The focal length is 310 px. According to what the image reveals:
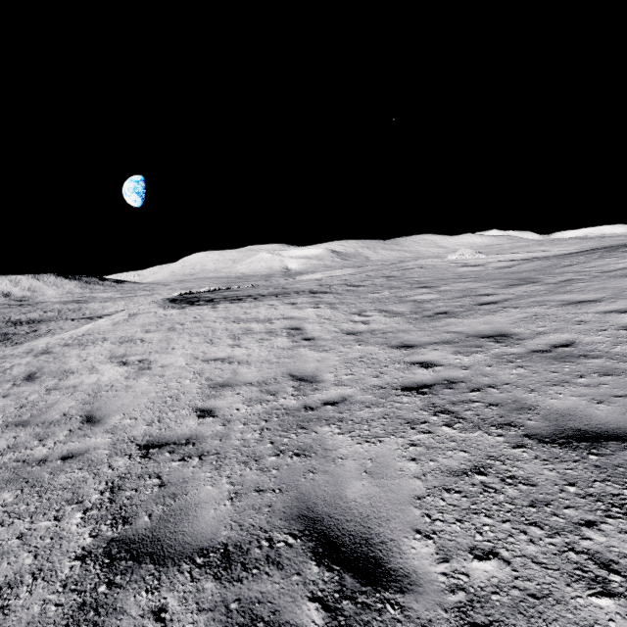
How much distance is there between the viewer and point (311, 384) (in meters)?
6.08

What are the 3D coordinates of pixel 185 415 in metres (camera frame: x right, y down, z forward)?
(-2.29, 1.83, 5.61)

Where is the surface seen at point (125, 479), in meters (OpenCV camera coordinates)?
(-2.32, 2.06, 3.88)

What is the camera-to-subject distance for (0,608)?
2.36m

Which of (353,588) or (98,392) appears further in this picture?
(98,392)

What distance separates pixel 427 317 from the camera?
9.41 metres

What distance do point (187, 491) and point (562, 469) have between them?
11.9 ft

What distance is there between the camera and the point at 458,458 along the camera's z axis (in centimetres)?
310

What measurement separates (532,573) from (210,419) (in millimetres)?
4600

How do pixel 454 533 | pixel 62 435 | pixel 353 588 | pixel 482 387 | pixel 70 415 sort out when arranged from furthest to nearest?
1. pixel 70 415
2. pixel 62 435
3. pixel 482 387
4. pixel 454 533
5. pixel 353 588

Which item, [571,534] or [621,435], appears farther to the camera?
[621,435]

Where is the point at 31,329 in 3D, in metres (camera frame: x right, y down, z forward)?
(-48.46, 2.78, 53.94)

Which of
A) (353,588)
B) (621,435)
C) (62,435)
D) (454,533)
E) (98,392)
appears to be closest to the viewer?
(353,588)

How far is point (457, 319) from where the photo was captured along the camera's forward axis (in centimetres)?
848

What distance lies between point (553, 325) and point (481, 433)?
4407 millimetres

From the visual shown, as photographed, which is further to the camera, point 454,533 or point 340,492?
point 340,492

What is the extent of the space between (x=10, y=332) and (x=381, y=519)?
2840 inches

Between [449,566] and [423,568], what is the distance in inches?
6.5

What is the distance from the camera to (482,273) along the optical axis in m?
14.3

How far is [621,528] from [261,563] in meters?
2.49

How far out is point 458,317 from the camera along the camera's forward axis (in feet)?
28.3

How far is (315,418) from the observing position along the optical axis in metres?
4.70

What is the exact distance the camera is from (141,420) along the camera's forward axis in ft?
18.6
